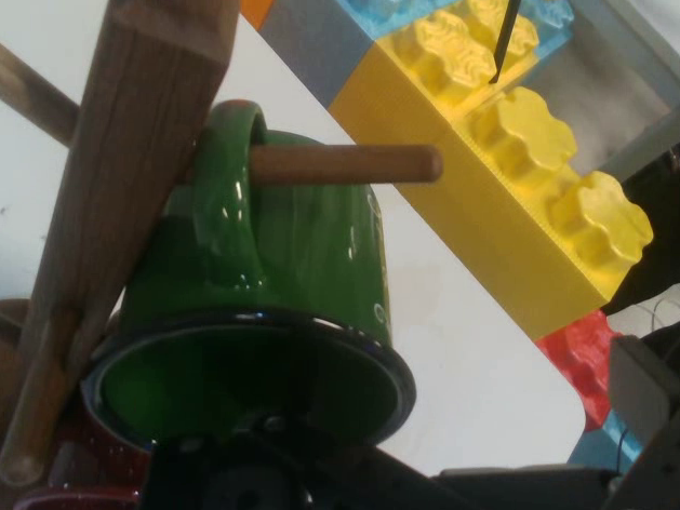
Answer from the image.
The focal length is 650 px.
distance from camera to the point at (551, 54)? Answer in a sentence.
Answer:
Relative to the camera, the point at (551, 54) sits at a depth of 109.9 centimeters.
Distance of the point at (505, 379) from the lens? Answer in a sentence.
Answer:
From the viewpoint of this photo, the point at (505, 379) is 54.0 centimeters away.
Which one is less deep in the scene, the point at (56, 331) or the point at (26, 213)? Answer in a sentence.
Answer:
Of the two, the point at (56, 331) and the point at (26, 213), the one nearest the camera is the point at (56, 331).
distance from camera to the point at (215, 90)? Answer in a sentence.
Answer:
Along the camera's viewing axis, the point at (215, 90) is 12.7 centimeters out.
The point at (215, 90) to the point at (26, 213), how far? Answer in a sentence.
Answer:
The estimated distance from the point at (26, 213) to the point at (215, 90) is 33.7 centimeters.
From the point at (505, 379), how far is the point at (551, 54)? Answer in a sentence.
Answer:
Taking depth into account, the point at (505, 379) and the point at (551, 54) are 74.3 centimeters apart.
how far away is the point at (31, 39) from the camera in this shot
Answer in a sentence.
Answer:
From the lens, the point at (31, 39) is about 47.9 centimeters away.
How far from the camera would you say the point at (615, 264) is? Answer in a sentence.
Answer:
From the viewpoint of this photo, the point at (615, 264) is 82.4 centimeters away.
